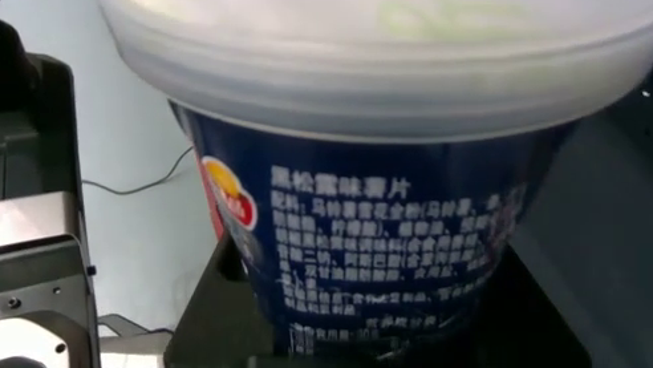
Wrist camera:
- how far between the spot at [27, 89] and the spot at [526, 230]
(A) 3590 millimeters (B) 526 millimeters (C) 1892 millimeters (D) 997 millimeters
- (B) 526 millimeters
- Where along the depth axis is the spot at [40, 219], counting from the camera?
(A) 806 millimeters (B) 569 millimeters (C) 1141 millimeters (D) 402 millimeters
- (D) 402 millimeters
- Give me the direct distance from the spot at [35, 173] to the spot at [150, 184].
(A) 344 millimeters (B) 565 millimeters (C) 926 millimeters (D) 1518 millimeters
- (C) 926 millimeters
